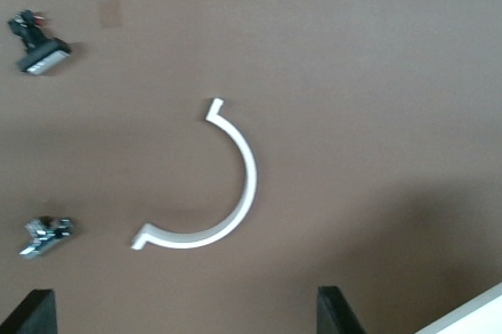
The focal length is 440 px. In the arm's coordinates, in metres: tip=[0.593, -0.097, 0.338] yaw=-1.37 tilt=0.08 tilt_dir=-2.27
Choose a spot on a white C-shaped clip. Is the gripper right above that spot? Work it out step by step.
White C-shaped clip: at (250, 180)
Spot straight below the gripper: (193, 140)
Offset right in the image ≈ 0.063 m
Offset up in the image ≈ -0.046 m
Image right, in the arm's axes = (cos(yaw), sin(yaw)) = (cos(-1.37), sin(-1.37)) = (0.199, -0.980)
Image up, in the arm's axes = (-sin(yaw), cos(yaw)) = (0.980, 0.199)
Move = offset right × image right + offset up × image up = 0.063 × (0.199, -0.980) + (-0.046) × (0.980, 0.199) = (-0.033, -0.071) m
Target = tip + move = (0.593, -0.097) + (-0.033, -0.071) = (0.560, -0.168) m
Length of the move = √((-0.033)² + (-0.071)²) = 0.078 m
Lined up (within 0.02 m)? 0.078 ≥ 0.02, so no
